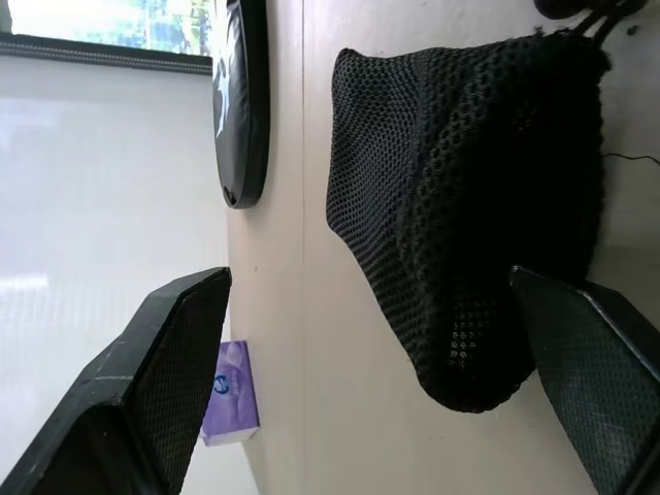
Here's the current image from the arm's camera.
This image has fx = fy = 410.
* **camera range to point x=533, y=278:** 0.085 m.
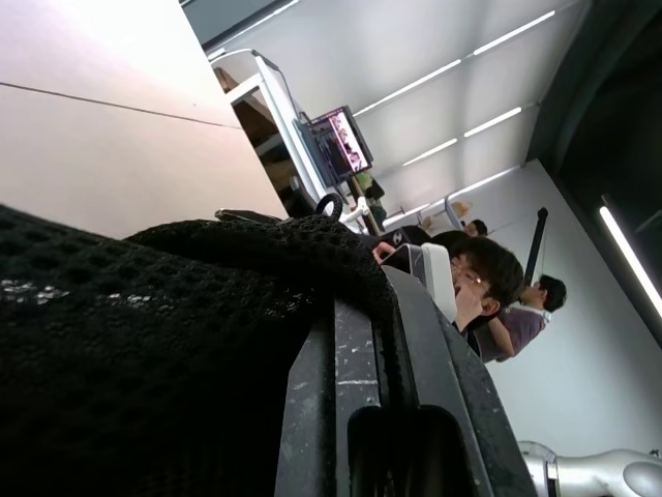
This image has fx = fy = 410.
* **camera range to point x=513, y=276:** 0.923 m.
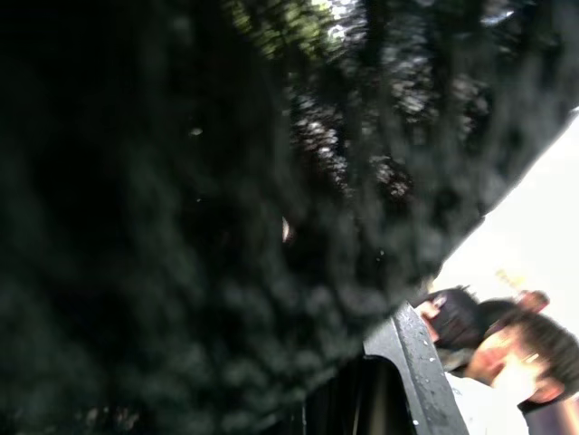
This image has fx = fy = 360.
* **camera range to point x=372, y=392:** 0.067 m.
